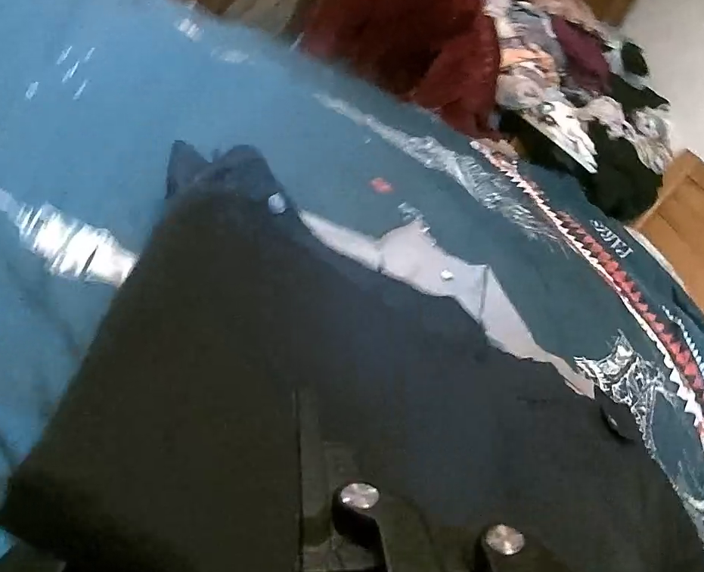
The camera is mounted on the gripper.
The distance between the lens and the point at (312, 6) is 50.4in.
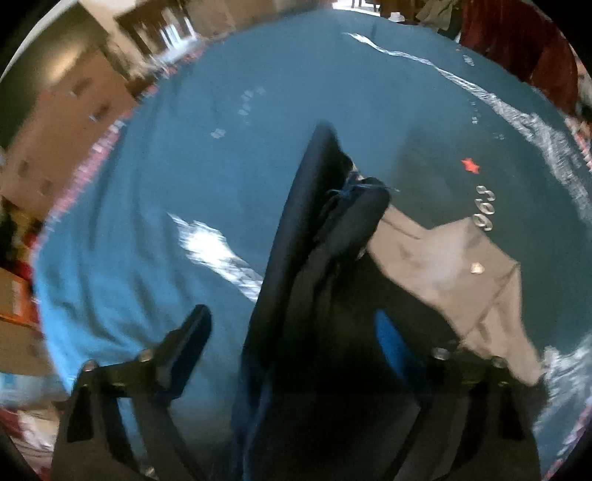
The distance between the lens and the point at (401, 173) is 9.9in.
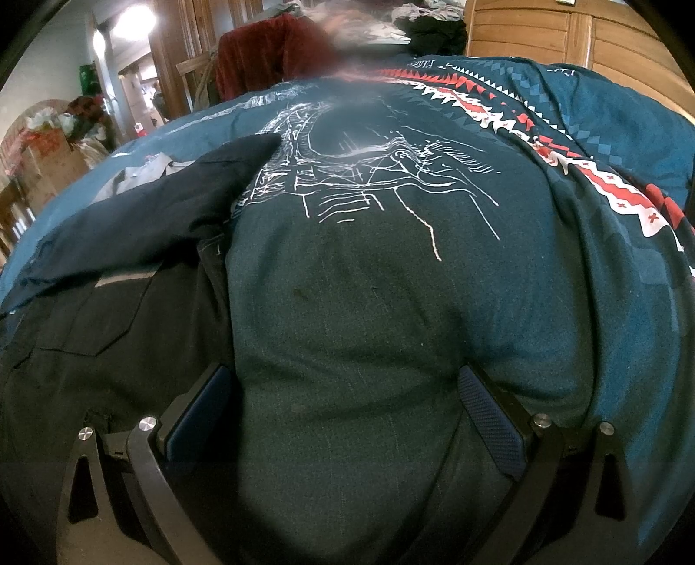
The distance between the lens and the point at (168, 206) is 6.4in.
